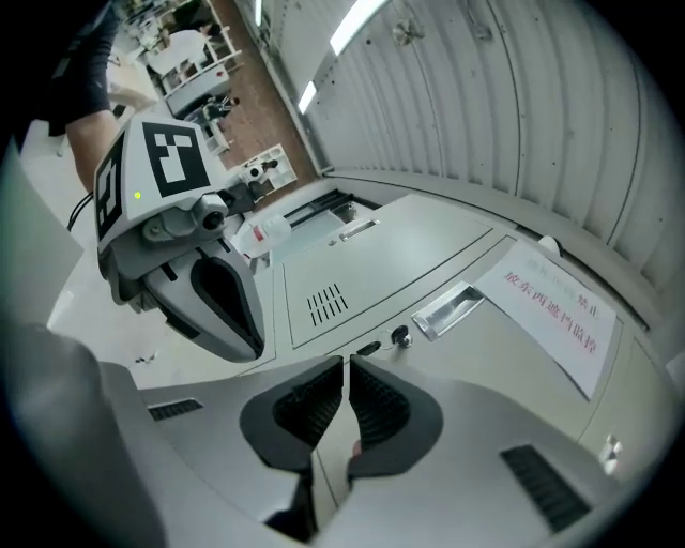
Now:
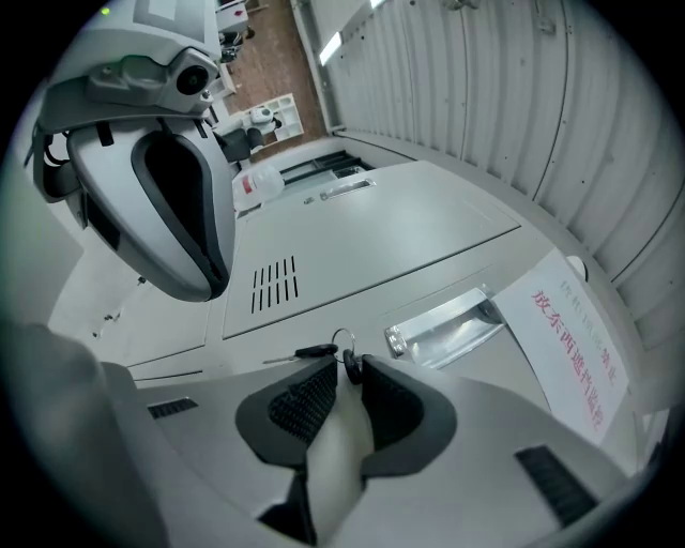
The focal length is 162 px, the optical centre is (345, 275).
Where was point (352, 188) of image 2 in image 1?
[364, 228]
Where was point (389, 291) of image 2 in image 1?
[407, 293]
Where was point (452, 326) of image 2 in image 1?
[450, 307]
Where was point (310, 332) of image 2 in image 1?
[360, 330]
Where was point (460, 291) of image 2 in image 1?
[453, 284]
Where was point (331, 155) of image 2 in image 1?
[325, 195]
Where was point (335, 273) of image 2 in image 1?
[369, 289]
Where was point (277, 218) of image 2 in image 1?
[311, 259]
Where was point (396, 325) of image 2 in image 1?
[417, 312]
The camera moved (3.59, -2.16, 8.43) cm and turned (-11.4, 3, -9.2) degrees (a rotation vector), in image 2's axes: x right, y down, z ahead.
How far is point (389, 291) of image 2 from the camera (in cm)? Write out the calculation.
Match in image 1: (407, 293)
Lens distortion: small
With the camera's turn undone = (407, 293) rotated by (11.4, -3, 9.2) degrees = (396, 270)
Parallax in y = 270 - 291 = -21 px
Pixels from centre = 270 - 275 = -5 px
Depth = (focal length * move down - pixels from centre * move ahead) / parallax = (162 * (-2.16) - (-5) * 8.43) / (-21) = (-349.92 - (-42.15)) / (-21) = -307.77 / (-21) = 14.7 cm
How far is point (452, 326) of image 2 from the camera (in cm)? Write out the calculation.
Match in image 1: (450, 307)
Lens distortion: too large to triangulate
Depth: about 11.7 cm
